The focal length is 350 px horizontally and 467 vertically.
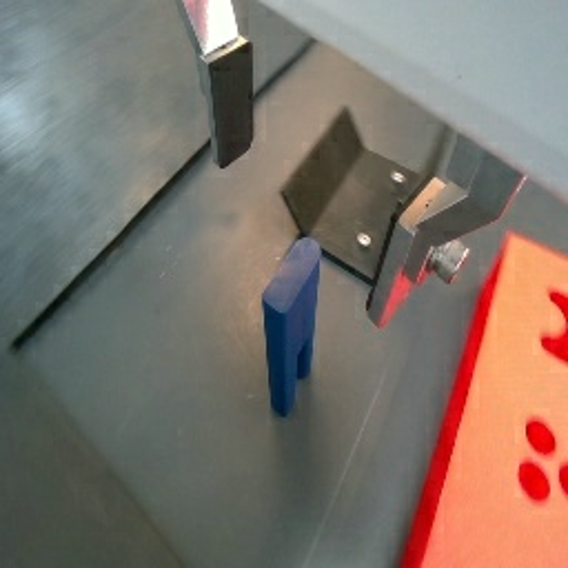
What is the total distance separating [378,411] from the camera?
24.6 centimetres

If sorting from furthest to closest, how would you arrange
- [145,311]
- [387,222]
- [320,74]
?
1. [320,74]
2. [387,222]
3. [145,311]

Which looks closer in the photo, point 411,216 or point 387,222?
point 411,216

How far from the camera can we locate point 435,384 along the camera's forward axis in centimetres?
25.4

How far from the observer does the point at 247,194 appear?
355 millimetres

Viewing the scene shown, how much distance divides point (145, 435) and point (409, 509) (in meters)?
0.18

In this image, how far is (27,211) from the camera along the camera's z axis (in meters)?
0.28

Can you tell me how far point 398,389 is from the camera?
0.830 feet

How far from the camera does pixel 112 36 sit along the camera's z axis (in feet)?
1.10

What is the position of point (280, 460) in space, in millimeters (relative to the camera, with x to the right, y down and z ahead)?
(2, 88, 233)

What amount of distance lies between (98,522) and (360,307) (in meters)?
0.21

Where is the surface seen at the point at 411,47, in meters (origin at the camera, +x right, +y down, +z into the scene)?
(0.027, -0.036, 0.069)

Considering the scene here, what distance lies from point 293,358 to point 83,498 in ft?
0.45

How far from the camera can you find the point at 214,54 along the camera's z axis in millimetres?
122

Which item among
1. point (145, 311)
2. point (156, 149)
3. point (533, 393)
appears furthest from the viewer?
point (156, 149)

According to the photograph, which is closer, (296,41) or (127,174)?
(127,174)

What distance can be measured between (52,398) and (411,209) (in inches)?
10.51

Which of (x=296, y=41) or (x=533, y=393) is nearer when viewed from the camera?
(x=533, y=393)

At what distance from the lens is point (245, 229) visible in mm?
332

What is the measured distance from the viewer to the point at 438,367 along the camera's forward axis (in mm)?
260

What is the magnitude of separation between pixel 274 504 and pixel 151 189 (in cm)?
24.6

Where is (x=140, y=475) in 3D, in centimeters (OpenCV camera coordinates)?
(-9.1, 9.5, 23.1)

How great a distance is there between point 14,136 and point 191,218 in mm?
150
